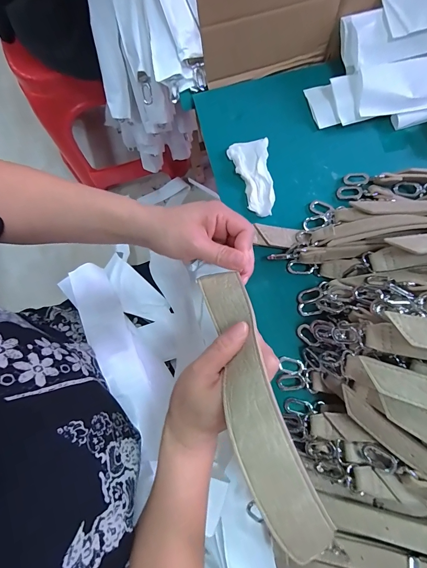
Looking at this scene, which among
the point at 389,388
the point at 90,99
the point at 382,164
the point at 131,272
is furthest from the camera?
the point at 90,99

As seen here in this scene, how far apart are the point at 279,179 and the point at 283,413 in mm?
272

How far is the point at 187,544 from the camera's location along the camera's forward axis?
0.264 meters

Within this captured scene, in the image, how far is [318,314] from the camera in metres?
0.343

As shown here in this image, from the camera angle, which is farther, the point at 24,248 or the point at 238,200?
the point at 24,248

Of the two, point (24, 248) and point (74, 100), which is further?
point (24, 248)

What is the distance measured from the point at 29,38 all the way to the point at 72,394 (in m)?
0.726

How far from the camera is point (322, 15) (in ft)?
1.141

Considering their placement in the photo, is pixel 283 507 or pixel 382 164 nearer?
pixel 283 507

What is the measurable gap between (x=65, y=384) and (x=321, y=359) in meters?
0.233

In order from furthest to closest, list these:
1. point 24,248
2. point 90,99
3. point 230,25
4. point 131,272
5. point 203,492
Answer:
1. point 24,248
2. point 90,99
3. point 131,272
4. point 230,25
5. point 203,492

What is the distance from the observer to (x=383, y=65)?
351mm

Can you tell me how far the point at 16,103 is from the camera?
1391 millimetres

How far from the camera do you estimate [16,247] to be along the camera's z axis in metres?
1.118

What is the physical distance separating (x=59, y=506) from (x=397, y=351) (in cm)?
25.9

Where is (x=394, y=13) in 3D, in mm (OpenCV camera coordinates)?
(204, -305, 329)

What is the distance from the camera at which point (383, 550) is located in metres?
0.285

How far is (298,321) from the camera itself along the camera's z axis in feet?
1.147

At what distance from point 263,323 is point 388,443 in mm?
162

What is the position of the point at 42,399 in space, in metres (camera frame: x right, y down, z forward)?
(-0.119, 0.080, 0.224)

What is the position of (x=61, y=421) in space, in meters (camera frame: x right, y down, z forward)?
(-0.106, 0.097, 0.226)

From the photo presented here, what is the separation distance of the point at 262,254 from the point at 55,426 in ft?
0.827

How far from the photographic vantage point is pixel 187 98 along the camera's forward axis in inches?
15.84
